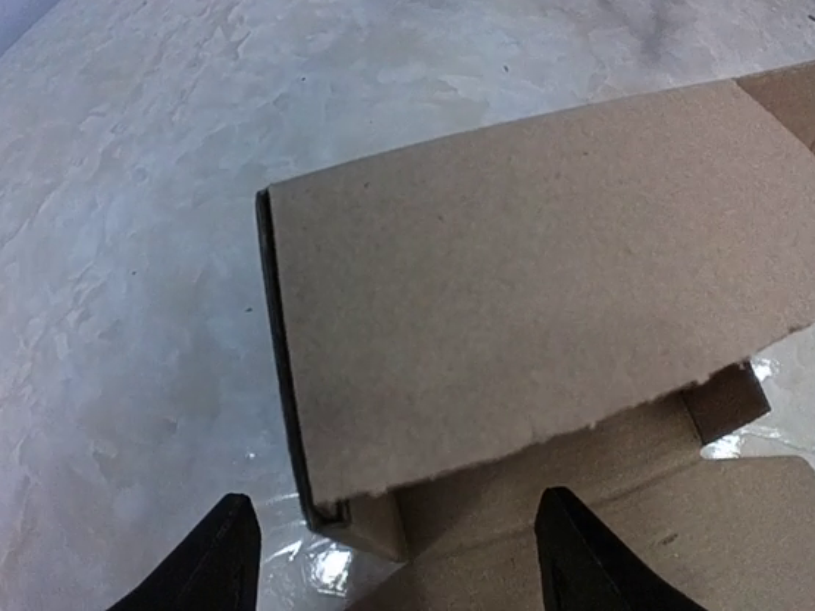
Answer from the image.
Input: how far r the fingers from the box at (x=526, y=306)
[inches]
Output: 2.1 in
